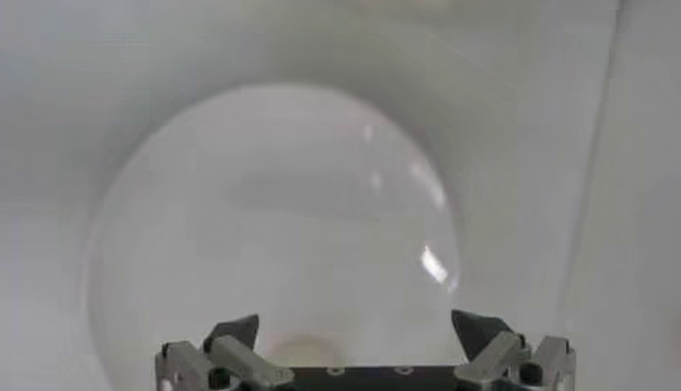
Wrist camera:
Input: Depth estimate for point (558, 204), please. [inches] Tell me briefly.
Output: Point (558, 204) lies at roughly 20.1 inches from the camera.
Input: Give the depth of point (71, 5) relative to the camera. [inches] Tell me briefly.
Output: Point (71, 5) is at a depth of 13.5 inches.
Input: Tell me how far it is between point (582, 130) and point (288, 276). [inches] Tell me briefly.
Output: Point (288, 276) lies at a distance from point (582, 130) of about 14.2 inches.
